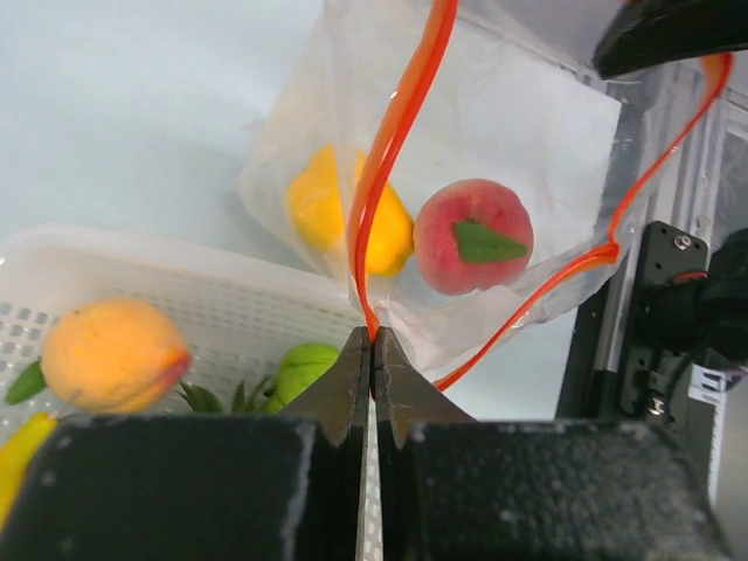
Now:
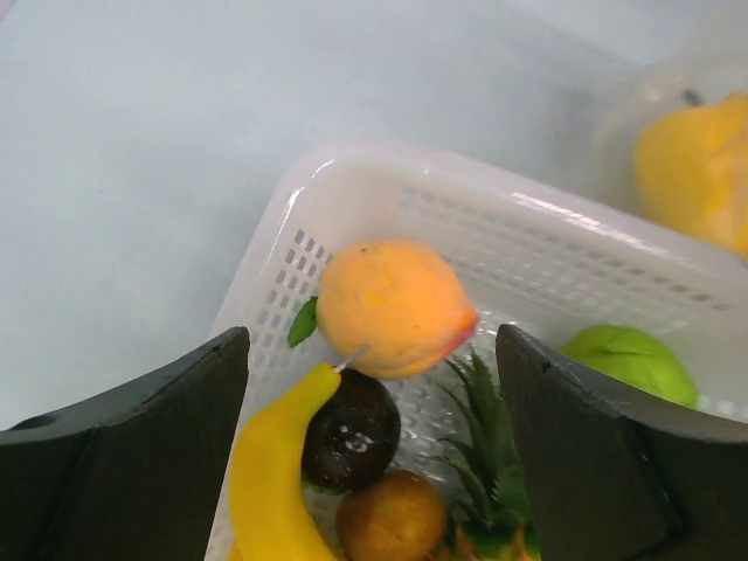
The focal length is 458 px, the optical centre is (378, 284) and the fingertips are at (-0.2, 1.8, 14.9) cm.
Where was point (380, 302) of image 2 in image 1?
[86, 354]
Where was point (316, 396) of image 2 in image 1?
[28, 444]
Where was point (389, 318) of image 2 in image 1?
[96, 366]
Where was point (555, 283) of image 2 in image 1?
[254, 318]
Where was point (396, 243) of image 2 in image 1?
[109, 302]
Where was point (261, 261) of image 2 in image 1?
out of view
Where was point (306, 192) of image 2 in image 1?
[3, 273]
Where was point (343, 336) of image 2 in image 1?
[59, 386]
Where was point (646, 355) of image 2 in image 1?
[319, 363]
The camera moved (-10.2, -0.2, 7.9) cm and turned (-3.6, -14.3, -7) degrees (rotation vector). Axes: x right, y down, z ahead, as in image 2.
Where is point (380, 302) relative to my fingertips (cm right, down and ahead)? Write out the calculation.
Match in image 1: (86, 354)
Lens distortion: small
With the camera's turn undone = (86, 354) rotated by (3.6, 14.3, 7) degrees = (224, 293)
Parallax in x = 224 - 380 = -156 px
Pixels from centre = 224 - 378 = -154 px
Depth = (focal length · move right - pixels from centre · move ahead) / parallax = (458 · (-10.2) - (-154) · 7.9) / (-156) = (-4671.6 - (-1216.6)) / (-156) = -3455 / (-156) = 22.1 cm
Right of the camera = (x - centre x) · depth / focal length = (380 - 378) · 22.1 / 458 = 0.1 cm
Down from the camera = (y - centre y) · depth / focal length = (302 - 284) · 22.1 / 458 = 0.9 cm
From the fingertips = (right, down, depth) - fingertips = (0.1, 0.9, 22.1) - (-0.2, 1.8, 14.9) = (0.3, -0.9, 7.2) cm
Would closing now pinch that exact spot? no
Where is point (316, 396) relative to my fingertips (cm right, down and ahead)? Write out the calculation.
Match in image 1: (28, 444)
Lens distortion: small
With the camera's turn undone = (28, 444) rotated by (3.6, 14.3, 7) degrees = (174, 362)
Parallax in x = 174 - 316 = -142 px
Pixels from centre = 174 - 378 = -204 px
Depth = (focal length · move right - pixels from centre · move ahead) / parallax = (458 · (-10.2) - (-204) · 7.9) / (-142) = (-4671.6 - (-1611.6)) / (-142) = -3060 / (-142) = 21.5 cm
Right of the camera = (x - centre x) · depth / focal length = (316 - 378) · 21.5 / 458 = -2.9 cm
Down from the camera = (y - centre y) · depth / focal length = (396 - 284) · 21.5 / 458 = 5.3 cm
From the fingertips = (right, down, depth) - fingertips = (-2.9, 5.3, 21.5) - (-0.2, 1.8, 14.9) = (-2.7, 3.5, 6.6) cm
Would closing now pinch that exact spot? no
